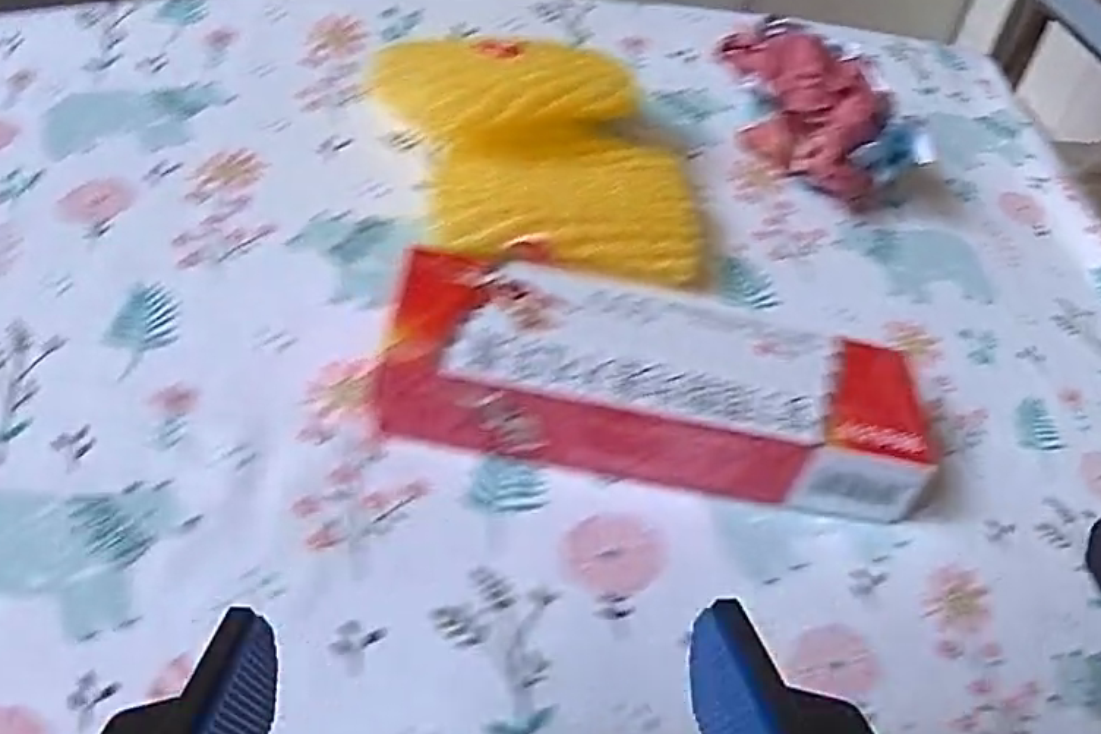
Edge to edge, how wide is the box at (533, 362)? Give it in meters.
Answer:
0.048
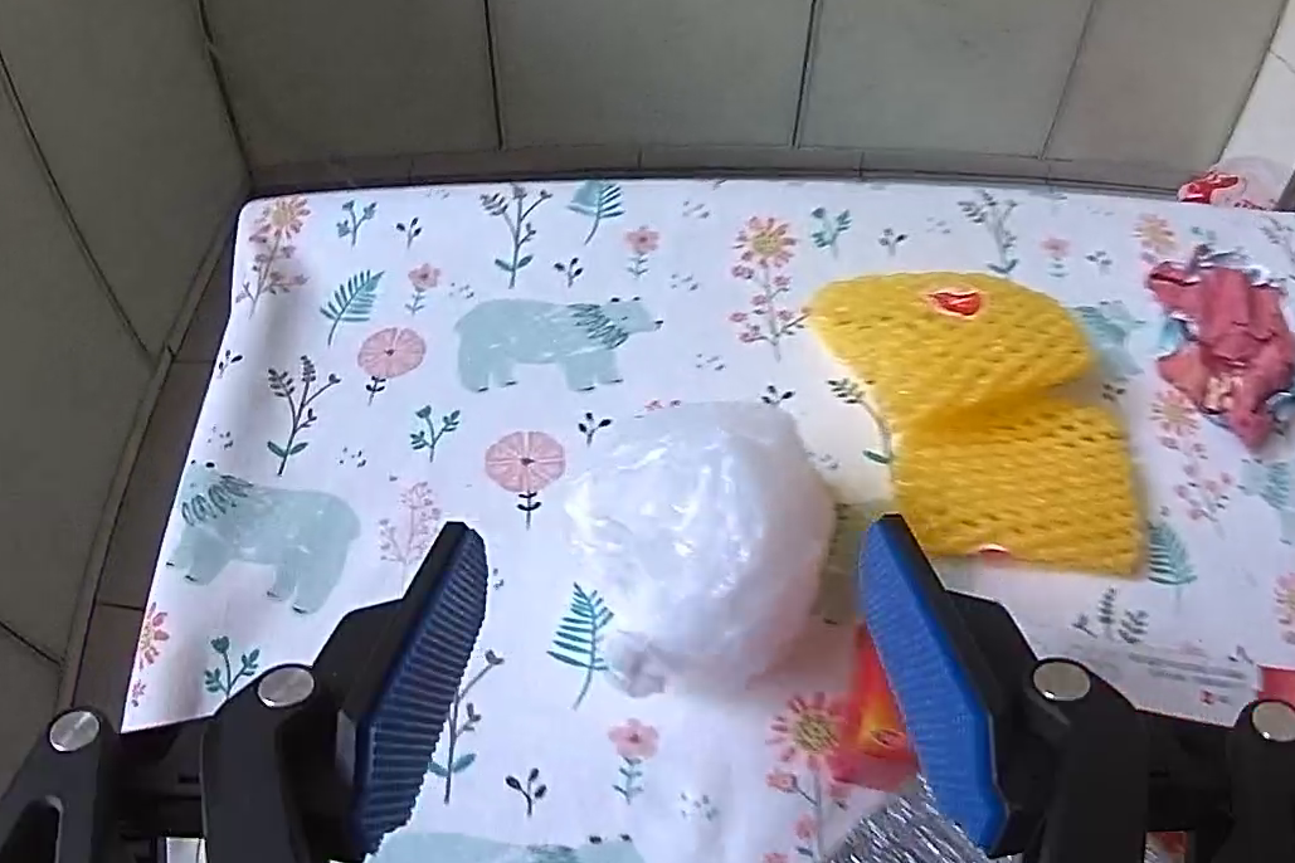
Edge to edge, how wide is the plastic bag at (701, 508)? Give it in meters.
Answer:
0.054
